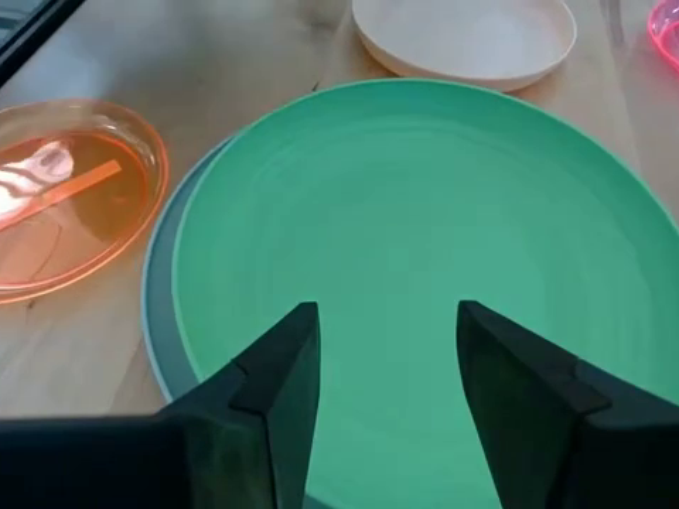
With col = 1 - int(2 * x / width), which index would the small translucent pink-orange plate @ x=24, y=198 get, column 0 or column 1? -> Column 1
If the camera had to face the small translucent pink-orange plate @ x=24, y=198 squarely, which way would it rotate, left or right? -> Left
